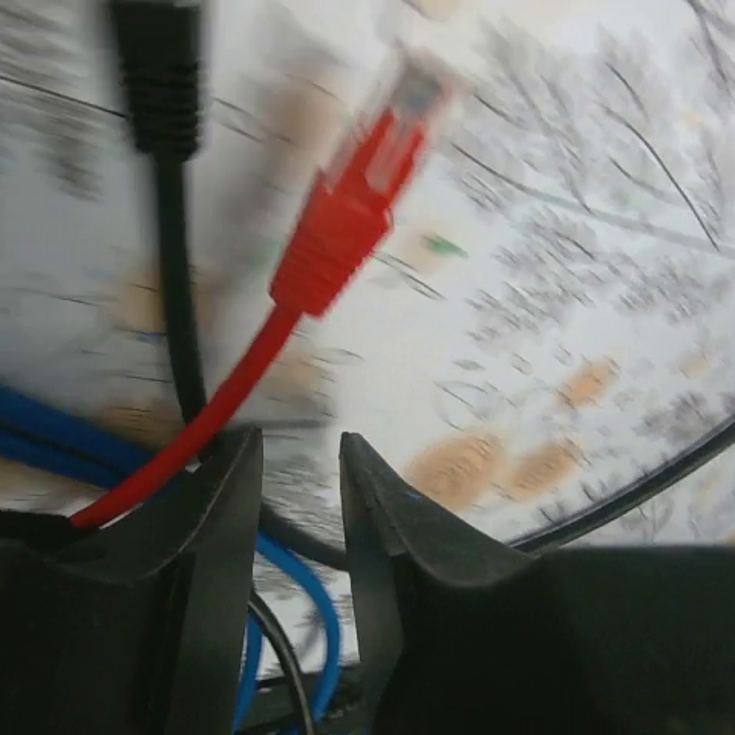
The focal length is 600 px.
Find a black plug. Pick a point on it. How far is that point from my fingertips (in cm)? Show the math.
Where the fingertips would meet: pixel (296, 445), depth: about 14.9 cm
Black plug: pixel (155, 31), depth: about 9.0 cm
Ahead = object depth - fingertip depth = 9.0 - 14.9 = -5.9 cm
Right of the fingertips: about -2.1 cm
Down from the fingertips: about -7.0 cm
Straight-line distance = sqrt(ahead^2 + right^2 + down^2) = sqrt((-5.9)^2 + (-2.1)^2 + (-7.0)^2) = 9.4 cm
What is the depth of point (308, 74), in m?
0.102
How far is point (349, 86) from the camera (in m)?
0.106
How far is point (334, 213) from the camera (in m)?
0.093
